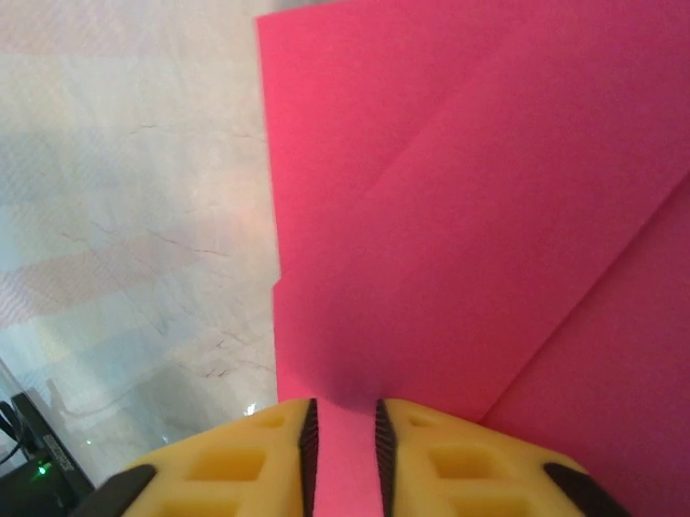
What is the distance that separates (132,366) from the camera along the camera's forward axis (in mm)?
191

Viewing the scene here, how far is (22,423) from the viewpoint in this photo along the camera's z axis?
39.6 cm

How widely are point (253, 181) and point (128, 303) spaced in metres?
0.103

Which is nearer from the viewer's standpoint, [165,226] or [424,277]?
[424,277]

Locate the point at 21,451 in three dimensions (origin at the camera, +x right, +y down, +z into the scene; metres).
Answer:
(-0.301, 0.181, 0.396)

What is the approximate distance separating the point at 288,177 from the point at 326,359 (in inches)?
1.69

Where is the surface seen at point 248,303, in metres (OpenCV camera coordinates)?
(-0.025, 0.012, 0.117)

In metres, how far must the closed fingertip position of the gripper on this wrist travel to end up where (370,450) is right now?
0.013

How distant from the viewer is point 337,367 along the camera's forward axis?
0.321 ft

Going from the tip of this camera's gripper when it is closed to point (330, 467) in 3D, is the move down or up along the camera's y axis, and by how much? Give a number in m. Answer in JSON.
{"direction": "down", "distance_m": 0.020}

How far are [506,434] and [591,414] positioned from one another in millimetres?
16

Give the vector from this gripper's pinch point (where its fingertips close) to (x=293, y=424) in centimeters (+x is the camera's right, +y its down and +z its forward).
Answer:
(-1.0, -0.6, -1.7)

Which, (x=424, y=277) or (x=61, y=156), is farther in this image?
(x=61, y=156)

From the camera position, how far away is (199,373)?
14.9 cm

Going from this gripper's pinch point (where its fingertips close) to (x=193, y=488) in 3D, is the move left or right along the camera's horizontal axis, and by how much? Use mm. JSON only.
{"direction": "left", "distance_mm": 22}

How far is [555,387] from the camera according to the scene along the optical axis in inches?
2.66

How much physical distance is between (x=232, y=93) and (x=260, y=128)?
0.037 ft

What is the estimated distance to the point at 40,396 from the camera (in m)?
0.359

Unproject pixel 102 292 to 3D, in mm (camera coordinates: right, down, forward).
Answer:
(-105, 14, 187)

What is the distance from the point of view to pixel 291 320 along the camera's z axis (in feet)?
0.343

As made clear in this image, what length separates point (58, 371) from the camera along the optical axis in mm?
288

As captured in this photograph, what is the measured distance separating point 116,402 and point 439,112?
0.748 ft

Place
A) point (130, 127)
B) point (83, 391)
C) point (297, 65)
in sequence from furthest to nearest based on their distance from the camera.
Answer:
point (83, 391) > point (130, 127) > point (297, 65)

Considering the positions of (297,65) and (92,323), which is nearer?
(297,65)

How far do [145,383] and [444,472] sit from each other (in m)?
0.158

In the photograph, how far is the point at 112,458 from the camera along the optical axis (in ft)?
0.863

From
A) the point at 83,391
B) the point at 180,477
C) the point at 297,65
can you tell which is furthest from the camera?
the point at 83,391
